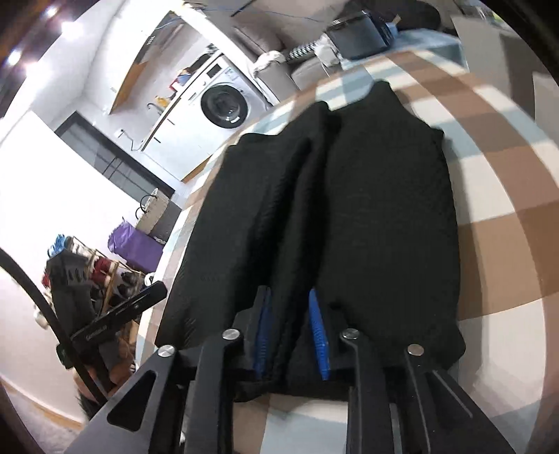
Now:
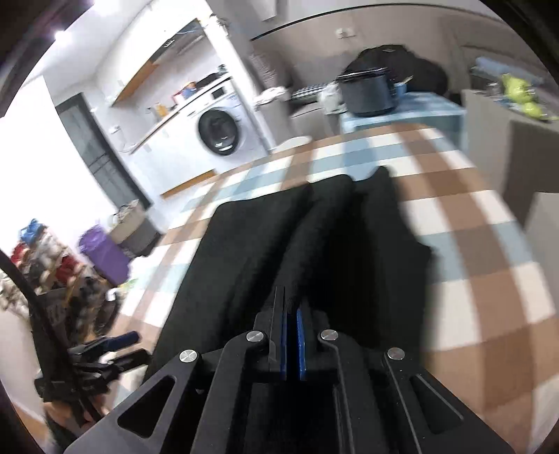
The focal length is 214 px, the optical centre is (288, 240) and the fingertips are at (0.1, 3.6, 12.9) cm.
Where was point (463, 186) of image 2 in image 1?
[463, 85]
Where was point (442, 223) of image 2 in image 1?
[448, 114]
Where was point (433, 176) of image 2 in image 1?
[432, 82]
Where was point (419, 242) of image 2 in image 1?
[429, 127]
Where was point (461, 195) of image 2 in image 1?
[462, 92]
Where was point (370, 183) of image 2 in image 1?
[373, 96]
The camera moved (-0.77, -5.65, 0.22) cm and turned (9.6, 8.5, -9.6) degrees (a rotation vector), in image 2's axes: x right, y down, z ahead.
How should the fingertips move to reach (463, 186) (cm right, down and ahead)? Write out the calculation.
In image 1: (463, 85)
Lens distortion: too large to triangulate
Depth by eye ~ 19.7 cm
Right of the camera ~ 22.2 cm
Down from the camera ~ -6.8 cm
From the fingertips = (right, down, depth) - fingertips = (22.2, -6.8, 19.7) - (0.1, 3.6, 12.9) = (22.1, -10.4, 6.8) cm
Would the fingertips close on that exact spot? no
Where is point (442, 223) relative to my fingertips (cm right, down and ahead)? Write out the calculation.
In image 1: (448, 114)
Lens distortion: too large to triangulate
Depth by eye ~ 18.4 cm
Right of the camera ~ 16.5 cm
Down from the camera ~ -1.8 cm
From the fingertips = (right, down, depth) - fingertips = (16.5, -1.8, 18.4) - (0.1, 3.6, 12.9) = (16.4, -5.4, 5.5) cm
Would the fingertips close on that exact spot? no
